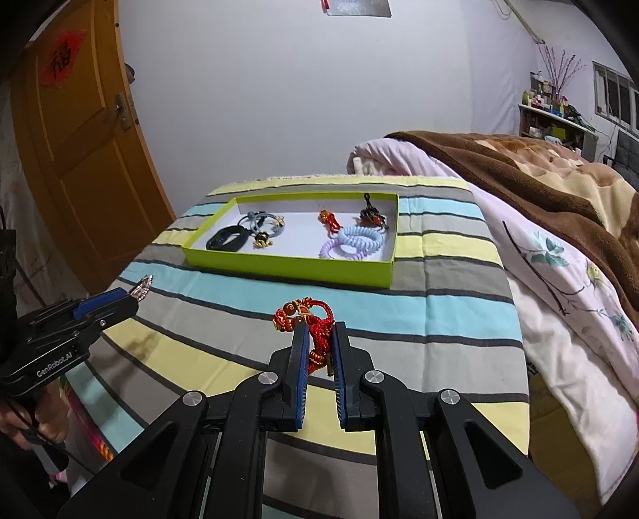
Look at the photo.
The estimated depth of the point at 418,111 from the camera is 121.9cm.
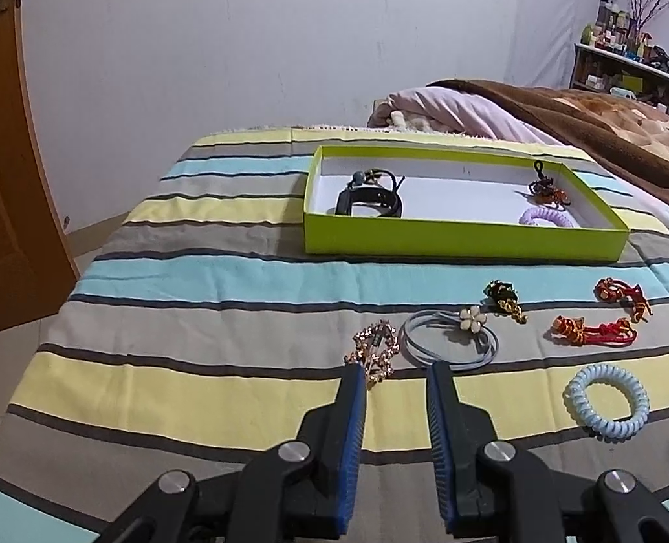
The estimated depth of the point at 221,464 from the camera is 16.7cm.
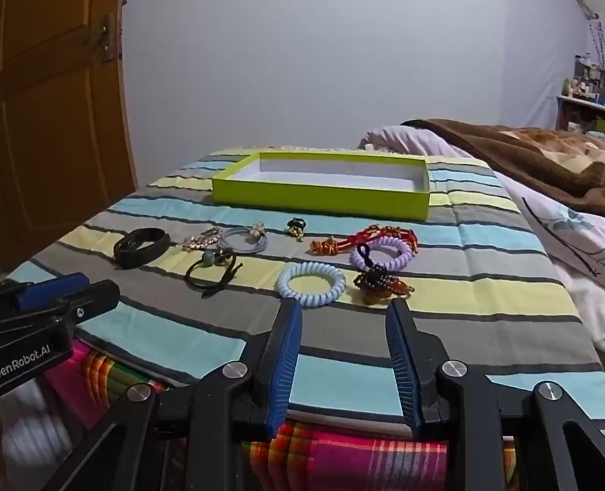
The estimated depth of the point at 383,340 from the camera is 20.4cm.
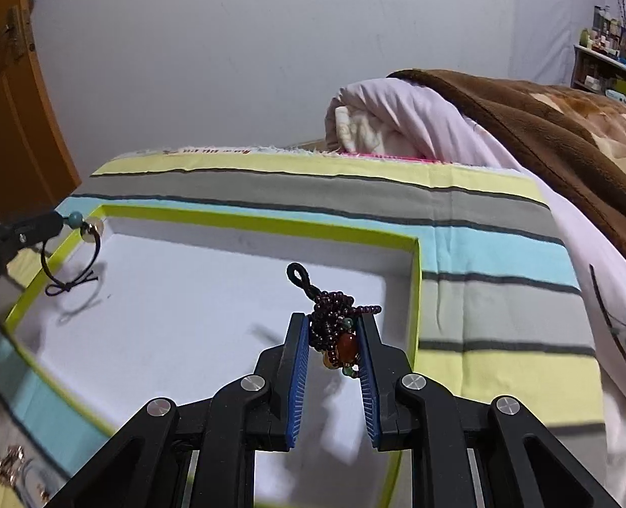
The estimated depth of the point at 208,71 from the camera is 96.3cm.
